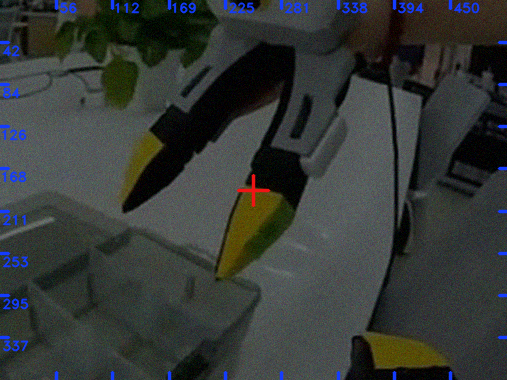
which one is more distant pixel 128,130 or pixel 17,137 That would be pixel 128,130.
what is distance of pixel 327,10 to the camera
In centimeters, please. Roughly 17.1 cm.
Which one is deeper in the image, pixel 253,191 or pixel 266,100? Pixel 266,100 is the farther one.
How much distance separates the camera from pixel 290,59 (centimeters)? 21.2 cm.
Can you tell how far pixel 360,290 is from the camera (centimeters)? The depth is 35.0 cm.
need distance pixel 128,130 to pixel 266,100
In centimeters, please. Straight line: 43.3 cm.
